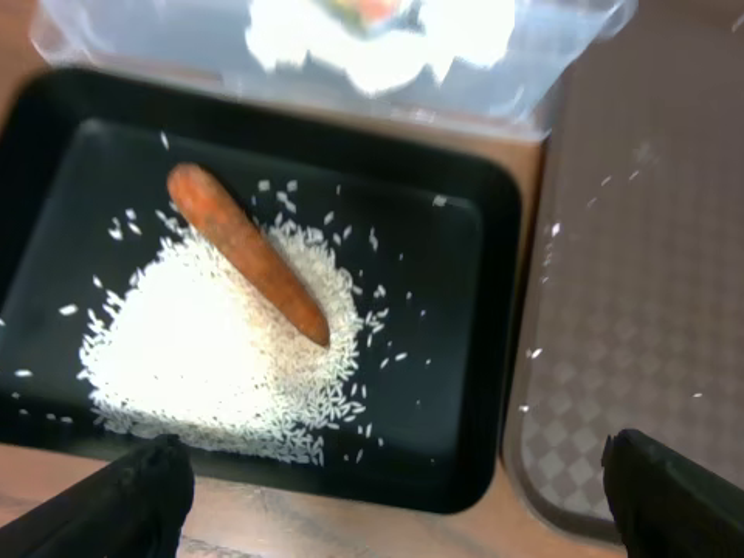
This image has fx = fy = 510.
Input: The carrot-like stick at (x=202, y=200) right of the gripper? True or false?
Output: False.
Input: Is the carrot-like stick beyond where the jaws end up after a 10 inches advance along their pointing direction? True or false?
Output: False.
